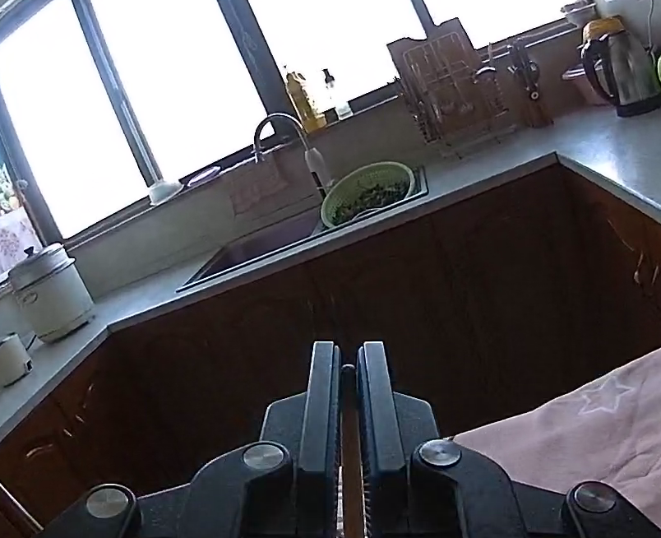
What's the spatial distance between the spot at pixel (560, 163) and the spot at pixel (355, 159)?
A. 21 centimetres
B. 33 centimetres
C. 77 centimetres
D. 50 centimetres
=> C. 77 centimetres
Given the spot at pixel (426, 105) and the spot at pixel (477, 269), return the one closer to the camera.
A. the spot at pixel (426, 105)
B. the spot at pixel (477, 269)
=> B. the spot at pixel (477, 269)
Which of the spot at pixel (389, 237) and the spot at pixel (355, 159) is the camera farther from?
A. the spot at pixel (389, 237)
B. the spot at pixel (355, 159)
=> B. the spot at pixel (355, 159)
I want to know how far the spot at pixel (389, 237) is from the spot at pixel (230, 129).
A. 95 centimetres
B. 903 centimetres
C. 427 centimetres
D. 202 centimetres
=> A. 95 centimetres
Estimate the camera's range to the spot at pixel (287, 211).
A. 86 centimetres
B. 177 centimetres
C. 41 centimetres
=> B. 177 centimetres
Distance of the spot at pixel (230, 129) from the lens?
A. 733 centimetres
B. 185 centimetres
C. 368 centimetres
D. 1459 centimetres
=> B. 185 centimetres
